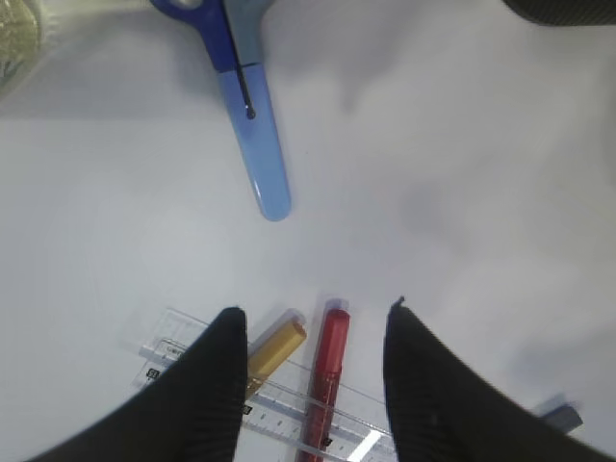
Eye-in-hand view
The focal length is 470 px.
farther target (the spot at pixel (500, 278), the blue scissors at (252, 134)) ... spot at pixel (500, 278)
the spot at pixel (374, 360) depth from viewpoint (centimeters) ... 25.9
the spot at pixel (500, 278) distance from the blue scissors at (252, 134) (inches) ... 6.1
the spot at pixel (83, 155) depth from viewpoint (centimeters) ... 19.7
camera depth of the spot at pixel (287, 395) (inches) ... 10.1
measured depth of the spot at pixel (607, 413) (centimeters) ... 30.6
